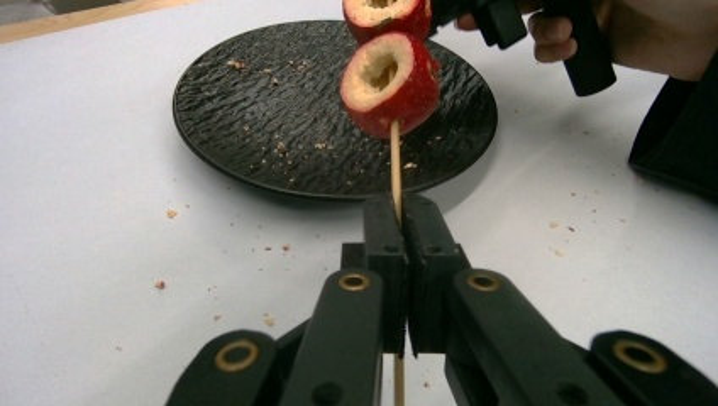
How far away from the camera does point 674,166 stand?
22.2cm

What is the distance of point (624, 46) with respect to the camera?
22.8 cm

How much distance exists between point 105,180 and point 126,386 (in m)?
0.121

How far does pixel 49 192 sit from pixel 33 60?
0.528ft

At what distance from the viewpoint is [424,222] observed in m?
0.090

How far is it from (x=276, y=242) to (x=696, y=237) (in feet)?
0.759

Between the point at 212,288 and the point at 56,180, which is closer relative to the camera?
the point at 212,288

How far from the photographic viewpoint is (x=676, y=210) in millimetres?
218

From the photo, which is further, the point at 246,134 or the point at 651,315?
the point at 246,134

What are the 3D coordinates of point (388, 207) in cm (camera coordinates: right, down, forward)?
(0.8, 0.1, 9.9)

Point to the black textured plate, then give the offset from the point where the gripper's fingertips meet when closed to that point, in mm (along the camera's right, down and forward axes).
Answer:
(254, 119), offset (-76, -61, 119)

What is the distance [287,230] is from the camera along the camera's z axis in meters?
0.190

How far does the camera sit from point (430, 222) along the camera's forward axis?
0.090 metres

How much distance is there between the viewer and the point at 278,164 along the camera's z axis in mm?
200

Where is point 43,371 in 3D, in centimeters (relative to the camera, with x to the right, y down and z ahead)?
(-12.0, 6.4, 13.9)

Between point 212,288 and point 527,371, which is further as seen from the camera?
point 212,288

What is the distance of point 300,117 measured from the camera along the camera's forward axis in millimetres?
240

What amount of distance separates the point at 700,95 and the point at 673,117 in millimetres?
39

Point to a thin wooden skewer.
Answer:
[395,166]
